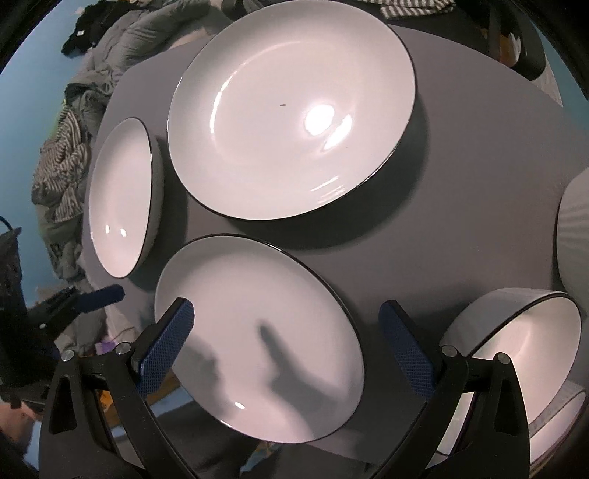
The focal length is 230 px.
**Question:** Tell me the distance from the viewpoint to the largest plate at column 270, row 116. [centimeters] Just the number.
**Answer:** 13.7

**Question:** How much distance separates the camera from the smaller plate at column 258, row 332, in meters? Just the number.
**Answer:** 0.162

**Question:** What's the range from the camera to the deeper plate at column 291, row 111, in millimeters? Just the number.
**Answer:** 132

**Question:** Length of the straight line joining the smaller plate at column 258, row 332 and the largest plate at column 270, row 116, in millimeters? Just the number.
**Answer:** 156

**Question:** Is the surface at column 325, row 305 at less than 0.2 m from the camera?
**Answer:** yes

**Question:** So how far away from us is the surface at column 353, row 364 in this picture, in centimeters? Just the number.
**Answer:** 13.2

